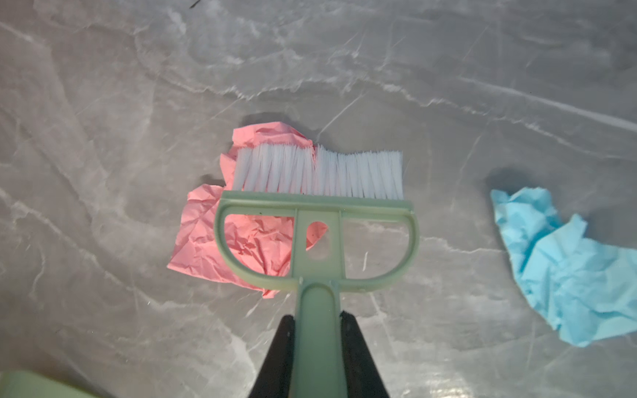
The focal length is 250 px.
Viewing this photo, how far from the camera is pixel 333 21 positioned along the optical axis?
0.169m

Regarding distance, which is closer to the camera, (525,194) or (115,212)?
(525,194)

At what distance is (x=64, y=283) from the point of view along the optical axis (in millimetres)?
198

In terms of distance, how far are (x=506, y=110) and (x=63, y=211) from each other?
13.07 inches

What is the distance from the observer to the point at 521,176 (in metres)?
0.153

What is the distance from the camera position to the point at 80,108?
0.197 metres

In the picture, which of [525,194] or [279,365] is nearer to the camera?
[279,365]

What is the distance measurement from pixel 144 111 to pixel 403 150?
197 mm

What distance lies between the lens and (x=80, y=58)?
0.648 feet

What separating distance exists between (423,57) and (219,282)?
0.202 meters

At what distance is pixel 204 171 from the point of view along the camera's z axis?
18.2cm

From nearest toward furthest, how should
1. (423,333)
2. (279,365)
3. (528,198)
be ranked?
1. (279,365)
2. (528,198)
3. (423,333)

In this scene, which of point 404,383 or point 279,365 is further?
point 404,383

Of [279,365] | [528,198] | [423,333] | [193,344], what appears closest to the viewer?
[279,365]

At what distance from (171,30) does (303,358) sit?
0.229 meters

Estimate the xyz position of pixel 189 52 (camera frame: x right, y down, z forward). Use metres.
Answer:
(-0.099, -0.105, 0.184)

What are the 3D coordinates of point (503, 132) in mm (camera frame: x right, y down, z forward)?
(116, -39, 154)

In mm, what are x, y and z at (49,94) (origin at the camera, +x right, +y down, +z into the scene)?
(-225, -82, 201)

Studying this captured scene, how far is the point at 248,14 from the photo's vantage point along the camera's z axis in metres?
0.178

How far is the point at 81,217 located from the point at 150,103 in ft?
0.333

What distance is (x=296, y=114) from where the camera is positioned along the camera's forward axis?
17.3 cm

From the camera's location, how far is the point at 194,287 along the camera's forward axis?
0.600 ft

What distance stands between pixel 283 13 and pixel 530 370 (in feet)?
0.888
